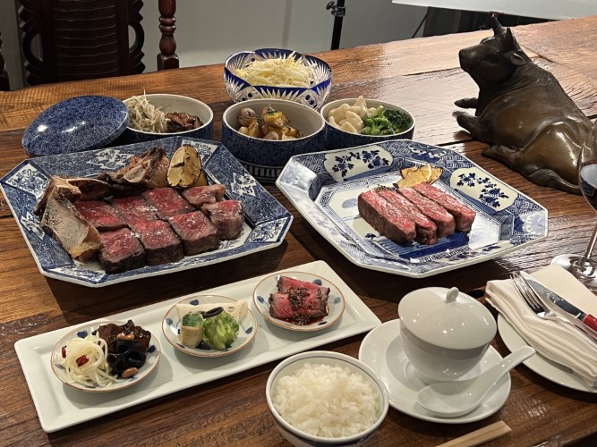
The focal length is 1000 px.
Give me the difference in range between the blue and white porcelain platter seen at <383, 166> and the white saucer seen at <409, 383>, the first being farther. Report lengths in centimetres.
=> 36.2cm
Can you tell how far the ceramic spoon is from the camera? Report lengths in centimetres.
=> 94.1cm
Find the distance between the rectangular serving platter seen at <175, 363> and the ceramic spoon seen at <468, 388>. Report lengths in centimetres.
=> 27.9cm
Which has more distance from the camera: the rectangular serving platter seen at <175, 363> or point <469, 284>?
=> Point <469, 284>
